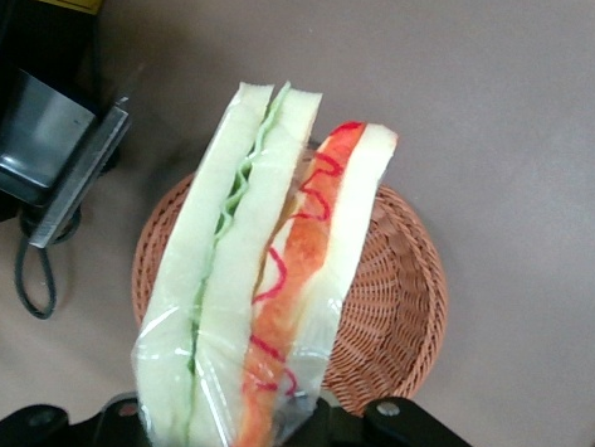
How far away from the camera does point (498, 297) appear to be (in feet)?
1.574

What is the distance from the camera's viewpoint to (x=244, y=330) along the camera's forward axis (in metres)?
0.109

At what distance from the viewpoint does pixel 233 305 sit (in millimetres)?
111

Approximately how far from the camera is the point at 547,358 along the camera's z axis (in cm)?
49.1

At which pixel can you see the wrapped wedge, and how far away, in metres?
(259, 312), 0.111 metres

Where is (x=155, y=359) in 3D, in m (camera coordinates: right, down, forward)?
(-0.032, 0.030, 0.109)

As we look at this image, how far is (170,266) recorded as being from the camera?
116 millimetres

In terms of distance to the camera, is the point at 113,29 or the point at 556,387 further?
the point at 556,387

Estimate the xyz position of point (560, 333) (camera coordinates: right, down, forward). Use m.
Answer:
(0.257, 0.107, 0.482)

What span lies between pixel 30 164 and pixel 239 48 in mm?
222

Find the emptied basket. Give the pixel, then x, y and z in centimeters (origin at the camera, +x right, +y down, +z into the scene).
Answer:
[390,300], at (9.1, 7.5, 48.3)

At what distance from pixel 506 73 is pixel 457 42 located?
2.00 inches

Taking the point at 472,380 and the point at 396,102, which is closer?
the point at 396,102

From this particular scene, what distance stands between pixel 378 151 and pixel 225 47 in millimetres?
357

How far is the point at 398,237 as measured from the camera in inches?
17.45

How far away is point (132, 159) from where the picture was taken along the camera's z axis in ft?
1.607

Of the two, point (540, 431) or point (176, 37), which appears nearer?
point (176, 37)

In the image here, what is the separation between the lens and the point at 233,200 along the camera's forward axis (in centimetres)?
12.3

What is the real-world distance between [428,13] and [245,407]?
401mm
